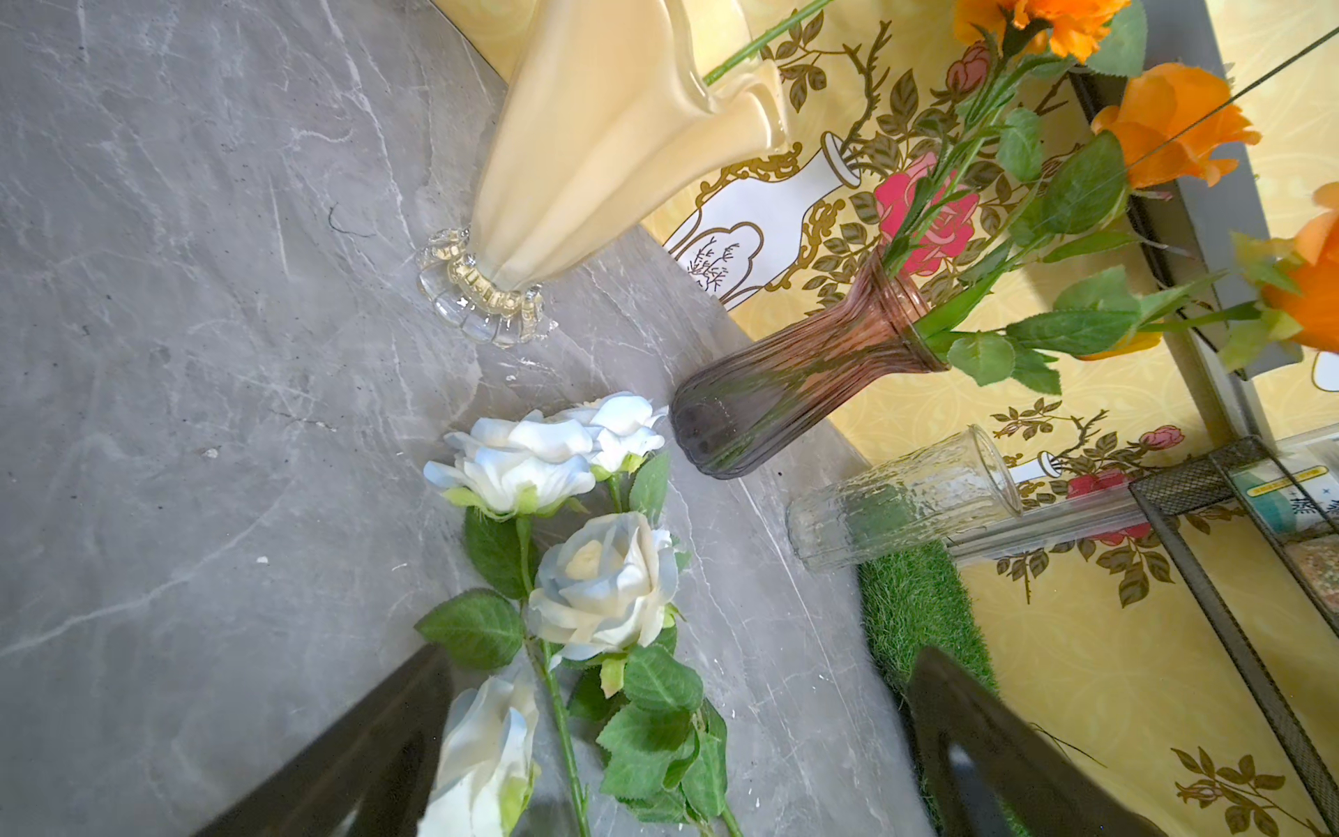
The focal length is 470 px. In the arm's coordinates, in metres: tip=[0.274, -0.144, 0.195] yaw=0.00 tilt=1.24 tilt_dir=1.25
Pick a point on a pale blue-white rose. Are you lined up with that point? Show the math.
Pale blue-white rose: pixel (607, 579)
Where the gripper would land if lowered vertically: (383, 729)
Error right in the picture ≈ 0.057 m
Error up in the picture ≈ 0.055 m
Picture right, in the arm's axes = (cos(yaw), sin(yaw)) = (cos(0.00), sin(0.00)) = (1.000, 0.000)
Picture up, in the arm's axes = (-sin(yaw), cos(yaw)) = (0.000, 1.000)
Move = error right × picture right + error up × picture up = 0.057 × (1.000, 0.000) + 0.055 × (0.000, 1.000) = (0.057, 0.055) m
Target = tip + move = (0.274, -0.144) + (0.057, 0.055) = (0.331, -0.089) m
Distance to move = √(0.057² + 0.055²) = 0.079 m
Lined up (within 0.02 m)? 0.079 ≥ 0.02, so no
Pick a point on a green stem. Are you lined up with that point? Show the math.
Green stem: pixel (741, 56)
Where the gripper would land if lowered vertically: (383, 729)
Error right in the picture ≈ 0.025 m
Error up in the picture ≈ 0.287 m
Picture right, in the arm's axes = (cos(yaw), sin(yaw)) = (cos(0.00), sin(0.00)) = (1.000, 0.000)
Picture up, in the arm's axes = (-sin(yaw), cos(yaw)) = (0.000, 1.000)
Move = error right × picture right + error up × picture up = 0.025 × (1.000, 0.000) + 0.287 × (0.000, 1.000) = (0.025, 0.287) m
Target = tip + move = (0.274, -0.144) + (0.025, 0.287) = (0.299, 0.143) m
Distance to move = √(0.025² + 0.287²) = 0.288 m
Lined up (within 0.02 m)? 0.288 ≥ 0.02, so no
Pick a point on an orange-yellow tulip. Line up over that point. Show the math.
Orange-yellow tulip: pixel (1076, 39)
Where the gripper would land if lowered vertically: (383, 729)
Error right in the picture ≈ 0.124 m
Error up in the picture ≈ 0.246 m
Picture right, in the arm's axes = (cos(yaw), sin(yaw)) = (cos(0.00), sin(0.00)) = (1.000, 0.000)
Picture up, in the arm's axes = (-sin(yaw), cos(yaw)) = (0.000, 1.000)
Move = error right × picture right + error up × picture up = 0.124 × (1.000, 0.000) + 0.246 × (0.000, 1.000) = (0.124, 0.246) m
Target = tip + move = (0.274, -0.144) + (0.124, 0.246) = (0.398, 0.102) m
Distance to move = √(0.124² + 0.246²) = 0.275 m
Already lined up (within 0.02 m)? 0.275 ≥ 0.02, so no
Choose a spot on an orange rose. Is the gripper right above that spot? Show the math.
Orange rose: pixel (1174, 94)
Where the gripper would land if lowered vertically: (383, 729)
Error right in the picture ≈ 0.221 m
Error up in the picture ≈ 0.279 m
Picture right, in the arm's axes = (cos(yaw), sin(yaw)) = (cos(0.00), sin(0.00)) = (1.000, 0.000)
Picture up, in the arm's axes = (-sin(yaw), cos(yaw)) = (0.000, 1.000)
Move = error right × picture right + error up × picture up = 0.221 × (1.000, 0.000) + 0.279 × (0.000, 1.000) = (0.221, 0.279) m
Target = tip + move = (0.274, -0.144) + (0.221, 0.279) = (0.495, 0.135) m
Distance to move = √(0.221² + 0.279²) = 0.356 m
Lined up (within 0.02 m)? 0.356 ≥ 0.02, so no
